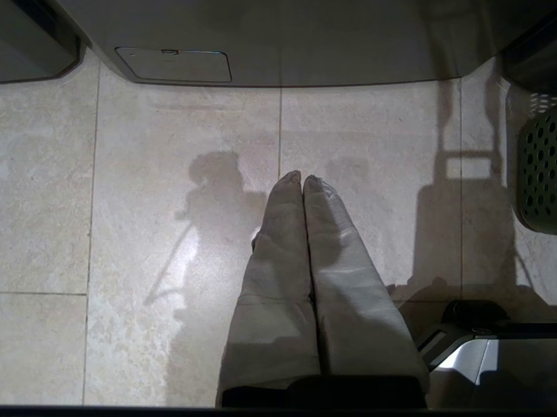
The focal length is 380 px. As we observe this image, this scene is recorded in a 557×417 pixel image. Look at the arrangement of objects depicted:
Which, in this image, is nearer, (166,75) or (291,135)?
(166,75)

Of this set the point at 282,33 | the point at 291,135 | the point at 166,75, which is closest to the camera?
the point at 282,33

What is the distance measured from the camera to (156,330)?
0.664 m

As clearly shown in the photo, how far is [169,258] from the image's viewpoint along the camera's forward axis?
2.200 ft

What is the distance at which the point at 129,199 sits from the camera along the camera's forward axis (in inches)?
26.47

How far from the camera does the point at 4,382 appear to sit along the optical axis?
2.146 ft

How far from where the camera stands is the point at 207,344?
66.5 centimetres

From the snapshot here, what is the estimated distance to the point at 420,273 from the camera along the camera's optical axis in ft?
2.235

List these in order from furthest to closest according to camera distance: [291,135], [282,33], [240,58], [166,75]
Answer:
1. [291,135]
2. [166,75]
3. [240,58]
4. [282,33]

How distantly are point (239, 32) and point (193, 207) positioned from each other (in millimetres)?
309

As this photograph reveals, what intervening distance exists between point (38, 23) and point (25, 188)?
28.3 cm

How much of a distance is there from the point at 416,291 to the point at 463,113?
33.5 cm

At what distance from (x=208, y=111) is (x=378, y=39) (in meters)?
0.315

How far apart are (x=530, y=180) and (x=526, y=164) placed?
30mm

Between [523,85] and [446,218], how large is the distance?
27.4 cm

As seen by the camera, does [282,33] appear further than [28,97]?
No

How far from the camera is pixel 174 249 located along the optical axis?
0.672 metres

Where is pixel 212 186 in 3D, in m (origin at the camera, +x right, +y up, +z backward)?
(-0.119, 0.040, -0.681)

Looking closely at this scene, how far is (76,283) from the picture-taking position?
66.3 cm

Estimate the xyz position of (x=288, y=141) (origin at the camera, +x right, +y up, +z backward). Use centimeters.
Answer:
(1.7, 12.1, -69.1)

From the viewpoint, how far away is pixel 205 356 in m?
0.664

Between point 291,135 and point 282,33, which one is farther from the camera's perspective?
point 291,135

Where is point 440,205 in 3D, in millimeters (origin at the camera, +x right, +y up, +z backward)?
(289, 5, -691)
